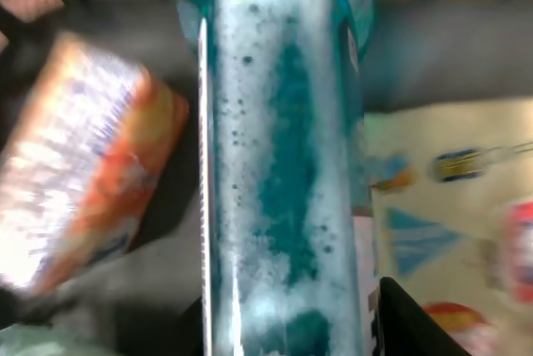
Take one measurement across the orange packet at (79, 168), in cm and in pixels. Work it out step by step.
Actual size ≈ 7.4 cm
Endpoints: (23, 293), (129, 61)
Size in the image = √((129 - 23)² + (293 - 61)²) = 255 px
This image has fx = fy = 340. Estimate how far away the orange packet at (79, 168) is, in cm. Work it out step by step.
Depth = focal length × actual size / size in the image = 340 × 7.4 / 255 = 9.9 cm
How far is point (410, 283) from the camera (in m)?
0.136
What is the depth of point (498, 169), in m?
0.135
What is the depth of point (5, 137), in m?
0.137
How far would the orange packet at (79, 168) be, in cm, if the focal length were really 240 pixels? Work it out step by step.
Depth = focal length × actual size / size in the image = 240 × 7.4 / 255 = 7.0 cm
